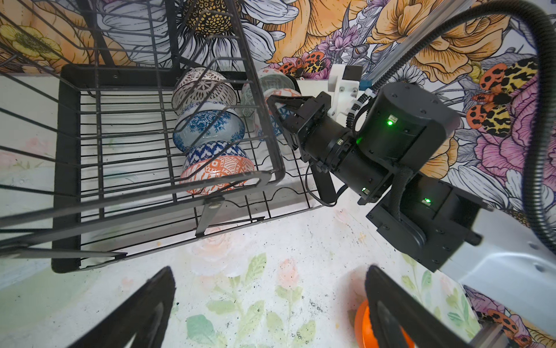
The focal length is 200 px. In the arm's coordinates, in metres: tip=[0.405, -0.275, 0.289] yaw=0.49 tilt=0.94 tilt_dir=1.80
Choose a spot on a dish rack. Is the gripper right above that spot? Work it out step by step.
Dish rack: at (68, 168)
Where the gripper would land: (214, 268)
Gap right in the picture ≈ -0.213 m
Gap up in the picture ≈ 0.118 m
Picture right, in the arm's axes = (cos(yaw), sin(yaw)) = (cos(0.49), sin(0.49)) = (0.882, 0.471)
Picture up, in the arm's axes = (-sin(yaw), cos(yaw)) = (-0.471, 0.882)
Move = gap right × picture right + gap up × picture up = -0.213 × (0.882, 0.471) + 0.118 × (-0.471, 0.882) = (-0.243, 0.004) m
Goal = tip + move = (0.405, -0.275) + (-0.243, 0.004) = (0.162, -0.271) m
Distance to move = √((-0.243)² + 0.004²) = 0.243 m
Lined up (within 0.02 m)? 0.243 ≥ 0.02, so no
